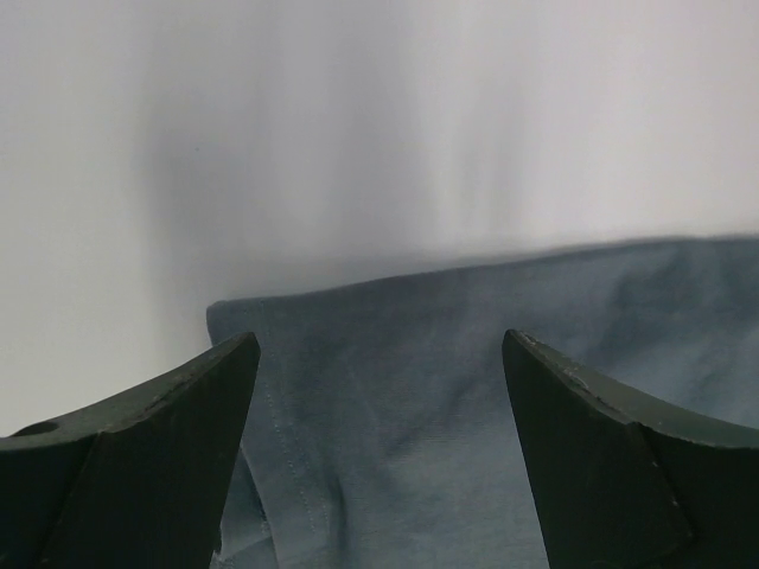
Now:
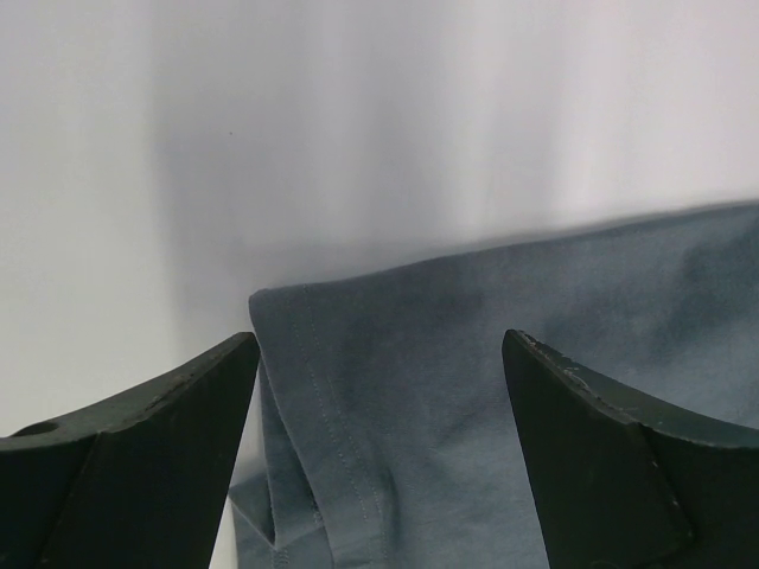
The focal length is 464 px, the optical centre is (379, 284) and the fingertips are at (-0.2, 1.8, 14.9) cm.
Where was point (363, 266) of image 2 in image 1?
[321, 281]
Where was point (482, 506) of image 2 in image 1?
[426, 517]
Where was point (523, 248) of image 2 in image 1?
[472, 270]
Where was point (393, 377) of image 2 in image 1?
[344, 390]
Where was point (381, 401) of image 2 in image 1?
[332, 413]
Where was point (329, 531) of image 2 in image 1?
[276, 541]
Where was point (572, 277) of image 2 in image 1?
[515, 300]
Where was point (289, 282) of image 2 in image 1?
[247, 295]
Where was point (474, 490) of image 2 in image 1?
[419, 500]
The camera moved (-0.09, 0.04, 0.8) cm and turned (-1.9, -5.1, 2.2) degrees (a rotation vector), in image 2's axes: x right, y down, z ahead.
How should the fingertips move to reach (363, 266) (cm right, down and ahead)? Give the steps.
Same point in image 1: (321, 281)
Lens distortion: small
Corrected for the turn = (321, 281) rotated by (1.9, 5.1, -2.2) degrees = (362, 267)
Disparity in x = 362 - 363 = -1 px, too small to triangulate
Estimated depth ~ 16.7 cm
Right of the camera = (x - centre x) * depth / focal length = (363 - 379) * 16.7 / 464 = -0.6 cm
Down from the camera = (y - centre y) * depth / focal length = (266 - 284) * 16.7 / 464 = -0.6 cm
From the fingertips = (right, down, depth) - fingertips = (-0.6, -0.6, 16.7) - (-0.2, 1.8, 14.9) = (-0.4, -2.4, 1.8) cm
Would the fingertips close on that exact spot? no
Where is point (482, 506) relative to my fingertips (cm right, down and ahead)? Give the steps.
Same point in image 1: (426, 517)
Lens distortion: small
Corrected for the turn = (426, 517) rotated by (1.9, 5.1, -2.2) degrees = (476, 498)
Disparity in y = 498 - 506 = -8 px, too small to triangulate
Estimated depth ~ 17.8 cm
Right of the camera ~ 4.0 cm
Down from the camera ~ 8.7 cm
From the fingertips = (right, down, depth) - fingertips = (4.0, 8.7, 17.8) - (-0.2, 1.8, 14.9) = (4.2, 6.9, 2.9) cm
Would the fingertips close on that exact spot? no
